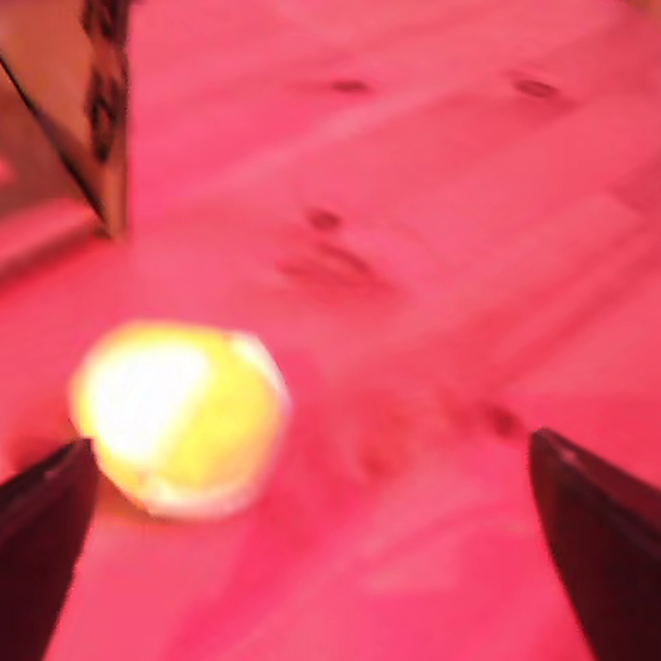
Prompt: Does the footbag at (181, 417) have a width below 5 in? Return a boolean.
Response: True

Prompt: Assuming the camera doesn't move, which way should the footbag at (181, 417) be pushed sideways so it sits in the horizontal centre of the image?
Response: right

